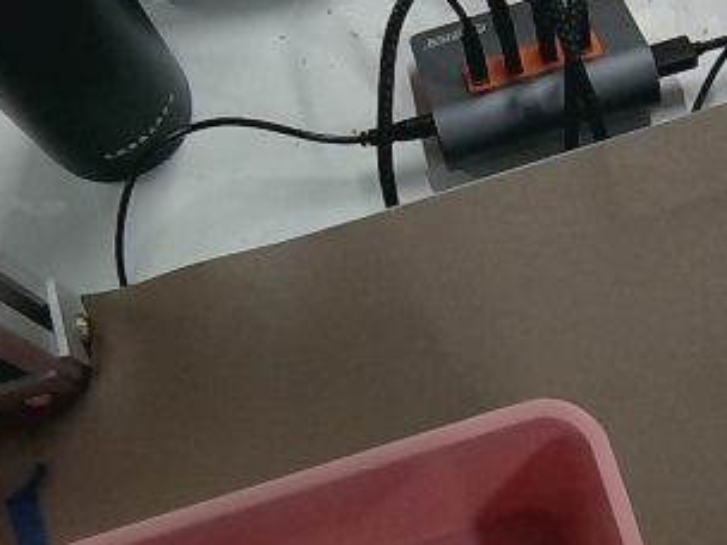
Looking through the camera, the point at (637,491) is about 0.33 meters away.
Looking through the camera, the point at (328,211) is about 0.49 meters away.
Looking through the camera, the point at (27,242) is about 0.51 meters away.
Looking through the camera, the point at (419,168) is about 0.49 meters away.
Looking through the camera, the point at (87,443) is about 0.36 meters away.
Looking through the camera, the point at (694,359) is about 0.34 meters away.
